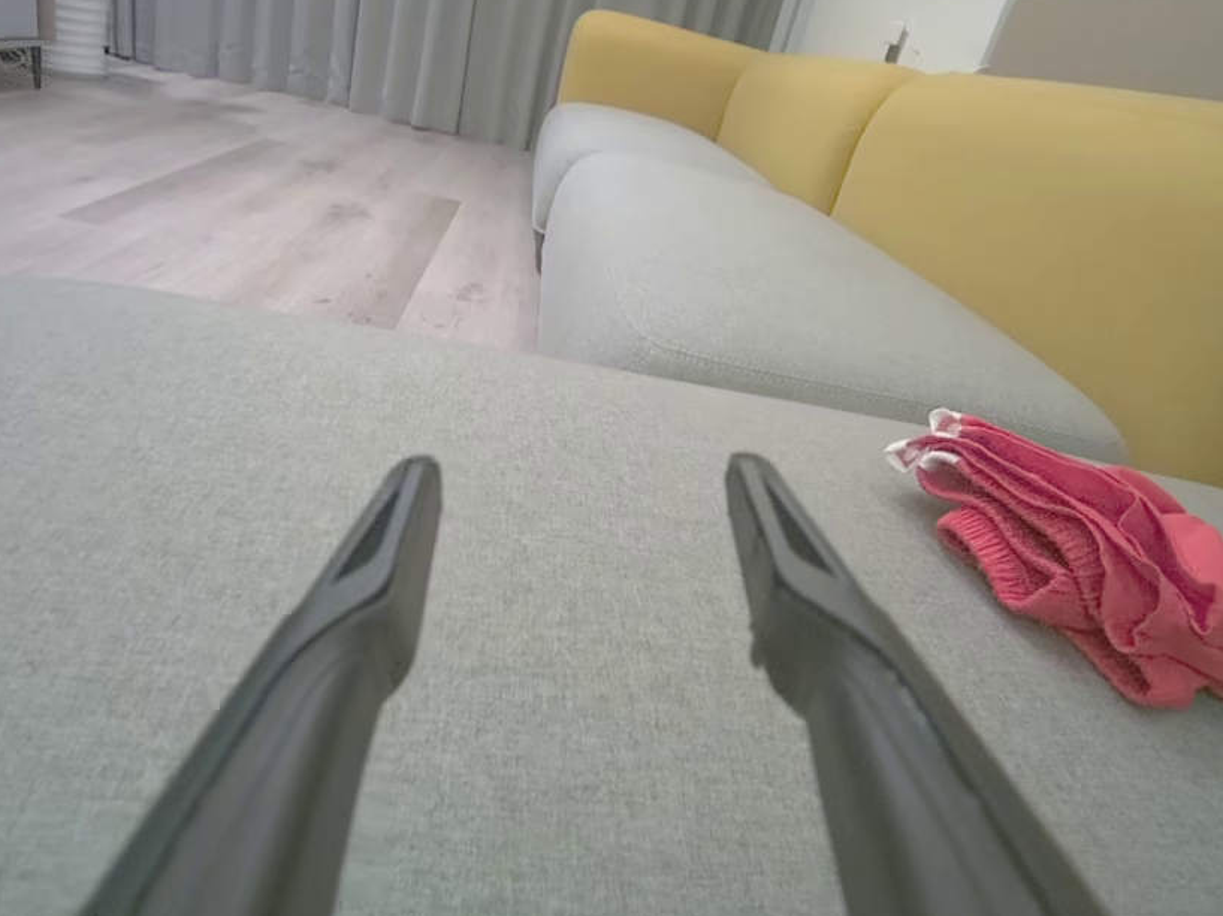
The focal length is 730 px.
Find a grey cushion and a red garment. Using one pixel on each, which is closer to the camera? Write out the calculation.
Grey cushion: pixel (707, 287), depth ≈ 73.7 cm
Red garment: pixel (1107, 564), depth ≈ 27.1 cm
Compare the depths: 27.1 < 73.7
Answer: red garment
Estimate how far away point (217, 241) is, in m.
1.500
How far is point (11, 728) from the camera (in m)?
0.174
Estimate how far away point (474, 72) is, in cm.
323.1
